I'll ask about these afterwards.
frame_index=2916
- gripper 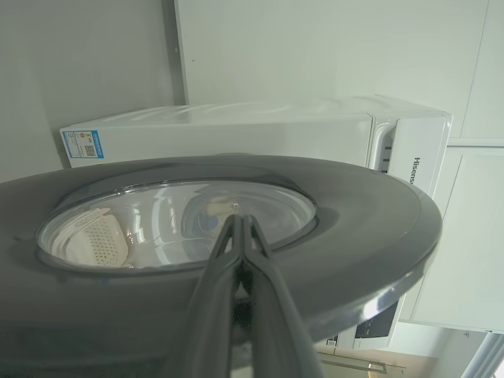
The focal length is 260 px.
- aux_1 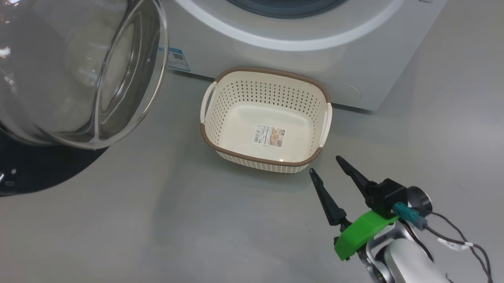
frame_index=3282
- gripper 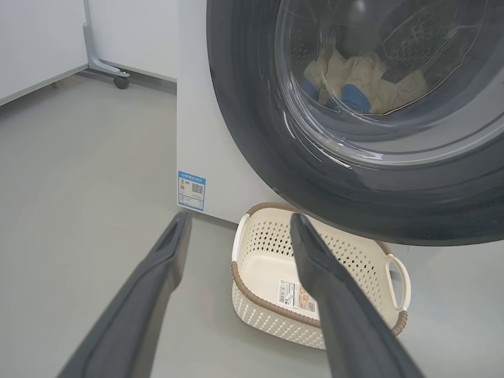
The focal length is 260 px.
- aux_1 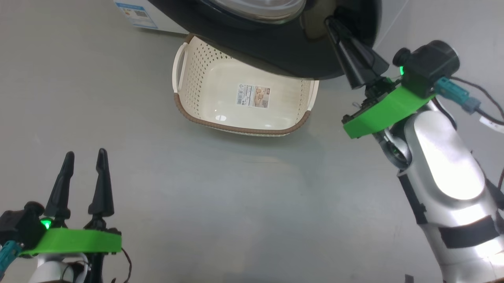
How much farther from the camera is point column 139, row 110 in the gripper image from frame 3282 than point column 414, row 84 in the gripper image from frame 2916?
159mm
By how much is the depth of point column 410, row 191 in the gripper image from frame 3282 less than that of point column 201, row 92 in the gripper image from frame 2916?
622mm
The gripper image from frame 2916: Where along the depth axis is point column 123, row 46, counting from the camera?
804mm
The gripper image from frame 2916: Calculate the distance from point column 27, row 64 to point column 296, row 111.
603mm
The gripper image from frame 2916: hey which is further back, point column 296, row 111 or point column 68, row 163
Point column 68, row 163
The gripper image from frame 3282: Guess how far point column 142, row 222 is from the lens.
623mm
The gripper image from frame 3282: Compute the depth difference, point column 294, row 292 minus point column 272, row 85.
162mm
